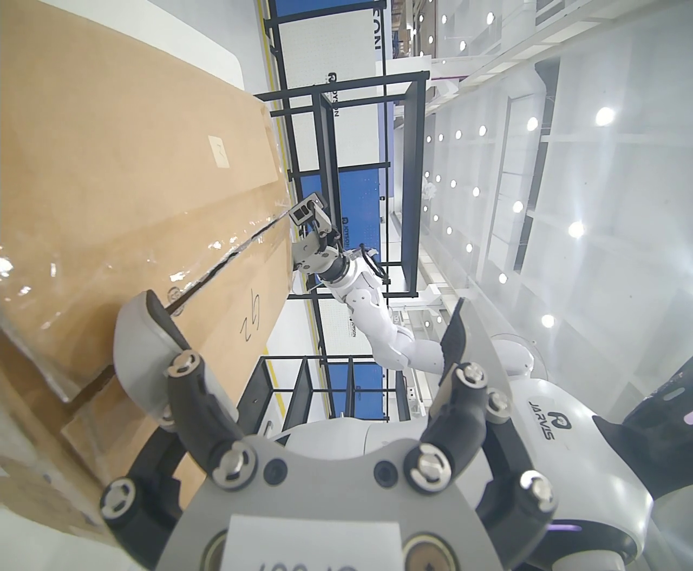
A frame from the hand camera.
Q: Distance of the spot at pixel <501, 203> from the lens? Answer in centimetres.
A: about 449.2 centimetres
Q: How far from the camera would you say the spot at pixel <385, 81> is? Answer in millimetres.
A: about 776 millimetres
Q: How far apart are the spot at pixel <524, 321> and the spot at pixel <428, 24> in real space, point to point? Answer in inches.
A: about 209.4 inches
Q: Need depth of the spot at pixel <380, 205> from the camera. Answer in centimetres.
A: about 310.1 centimetres
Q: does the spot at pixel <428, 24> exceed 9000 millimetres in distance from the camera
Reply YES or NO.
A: NO
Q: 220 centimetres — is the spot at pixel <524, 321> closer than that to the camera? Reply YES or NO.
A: NO
